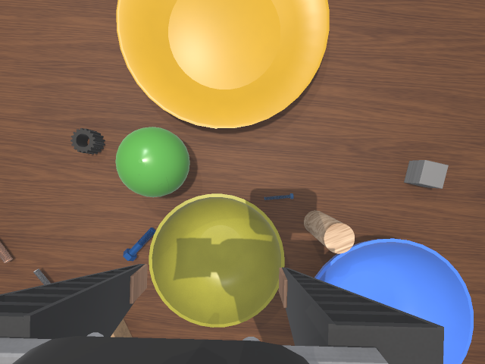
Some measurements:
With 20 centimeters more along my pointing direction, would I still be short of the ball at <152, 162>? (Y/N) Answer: N
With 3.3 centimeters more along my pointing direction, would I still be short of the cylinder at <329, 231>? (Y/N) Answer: Y
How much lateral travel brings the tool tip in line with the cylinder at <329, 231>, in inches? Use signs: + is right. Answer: 3.5
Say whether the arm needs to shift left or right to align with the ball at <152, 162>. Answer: left
